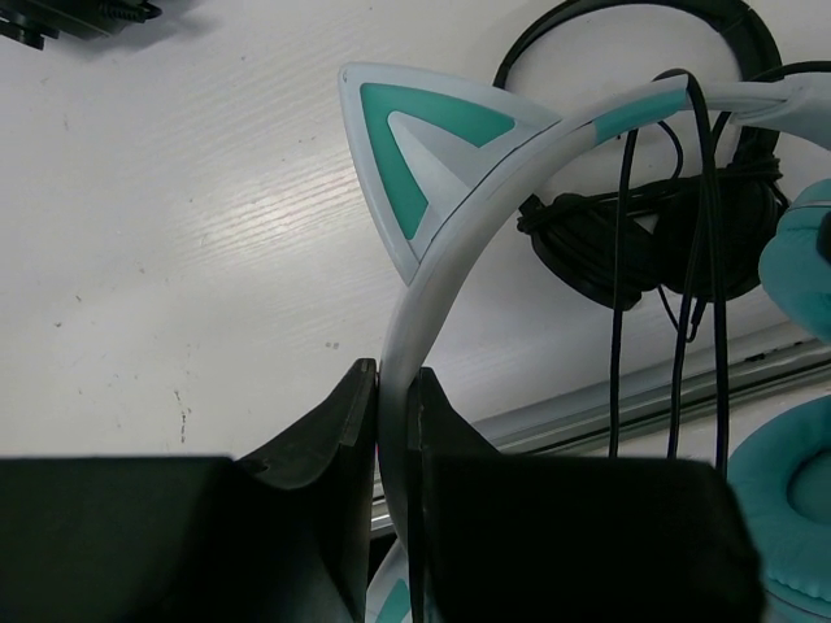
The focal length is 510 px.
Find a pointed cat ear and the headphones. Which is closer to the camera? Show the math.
Pointed cat ear: at (429, 133), depth ≈ 12.7 cm
Headphones: at (569, 230), depth ≈ 25.4 cm
Comparison: 12.7 < 25.4
Answer: pointed cat ear
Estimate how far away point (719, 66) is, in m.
0.276
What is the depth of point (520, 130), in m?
0.127
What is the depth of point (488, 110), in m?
0.124
